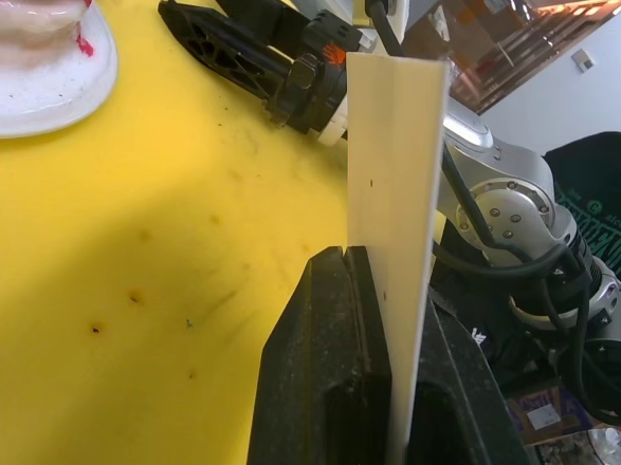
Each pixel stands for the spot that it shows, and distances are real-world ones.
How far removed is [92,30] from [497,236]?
0.23m

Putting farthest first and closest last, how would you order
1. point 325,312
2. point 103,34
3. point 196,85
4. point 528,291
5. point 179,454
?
point 528,291 > point 196,85 > point 103,34 > point 179,454 > point 325,312

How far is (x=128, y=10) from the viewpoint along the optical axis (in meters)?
0.20

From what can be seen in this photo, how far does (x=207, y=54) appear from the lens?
222 millimetres

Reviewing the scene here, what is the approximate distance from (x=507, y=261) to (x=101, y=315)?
227mm

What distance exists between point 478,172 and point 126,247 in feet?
0.62

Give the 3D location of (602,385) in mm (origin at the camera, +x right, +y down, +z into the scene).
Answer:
(188, 98, 261)

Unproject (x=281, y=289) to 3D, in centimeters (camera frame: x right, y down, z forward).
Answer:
(-1.2, 2.4, 17.7)

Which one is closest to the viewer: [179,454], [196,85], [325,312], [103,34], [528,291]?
[325,312]

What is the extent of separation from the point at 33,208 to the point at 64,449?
66 mm

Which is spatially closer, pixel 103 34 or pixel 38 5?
pixel 38 5

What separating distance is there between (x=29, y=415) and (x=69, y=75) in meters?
0.11

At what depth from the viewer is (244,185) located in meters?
0.20

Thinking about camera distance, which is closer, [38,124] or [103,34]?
[38,124]

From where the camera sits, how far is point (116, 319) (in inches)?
4.75

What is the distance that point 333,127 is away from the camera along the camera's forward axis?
9.55 inches

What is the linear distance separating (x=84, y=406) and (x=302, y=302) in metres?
0.07

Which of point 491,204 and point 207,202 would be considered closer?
point 207,202

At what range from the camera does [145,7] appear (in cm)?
21.6

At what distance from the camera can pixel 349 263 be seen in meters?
0.08

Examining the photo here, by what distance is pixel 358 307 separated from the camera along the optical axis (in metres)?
0.07

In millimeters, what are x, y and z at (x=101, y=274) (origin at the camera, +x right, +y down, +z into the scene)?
(-62, 12, 124)

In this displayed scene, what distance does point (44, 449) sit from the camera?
94 millimetres
